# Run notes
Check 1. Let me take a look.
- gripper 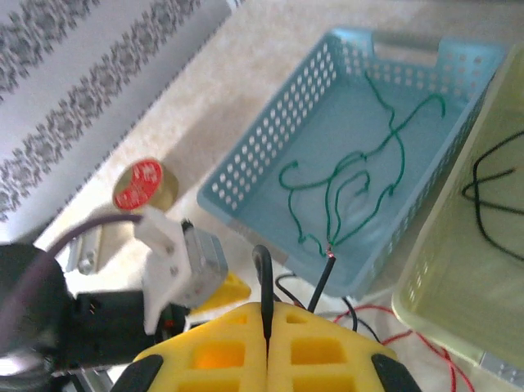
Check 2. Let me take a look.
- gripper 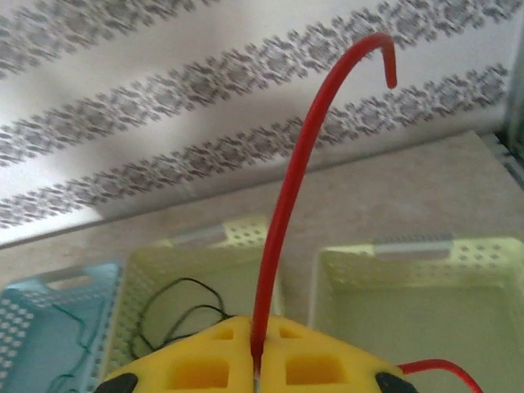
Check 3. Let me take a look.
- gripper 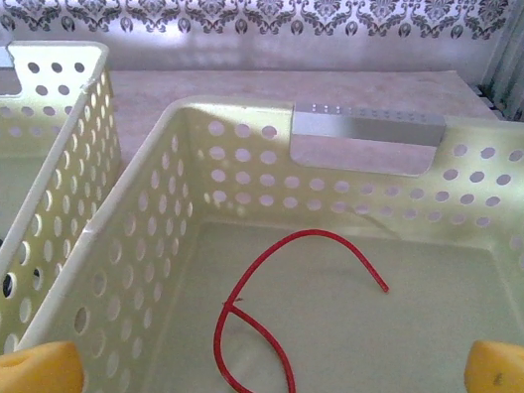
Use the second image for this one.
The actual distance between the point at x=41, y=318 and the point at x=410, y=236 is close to 57.8 cm.
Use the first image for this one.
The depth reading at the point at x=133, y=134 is 63.2 cm.
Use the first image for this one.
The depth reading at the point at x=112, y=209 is 55.1 cm.
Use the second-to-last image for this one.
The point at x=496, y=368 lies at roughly 35.7 cm from the camera.
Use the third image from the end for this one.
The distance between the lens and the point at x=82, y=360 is 21.2 cm.
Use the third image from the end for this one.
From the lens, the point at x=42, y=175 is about 61.5 cm away.
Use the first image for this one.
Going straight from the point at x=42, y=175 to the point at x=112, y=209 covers 19.0 cm.
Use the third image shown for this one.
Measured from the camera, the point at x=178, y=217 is 21.5 cm away.
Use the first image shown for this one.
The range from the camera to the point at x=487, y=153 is 33.5 cm.
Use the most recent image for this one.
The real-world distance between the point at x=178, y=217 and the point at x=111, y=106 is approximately 10.8 cm.
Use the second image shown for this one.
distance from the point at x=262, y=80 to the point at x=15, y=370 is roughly 55.9 cm
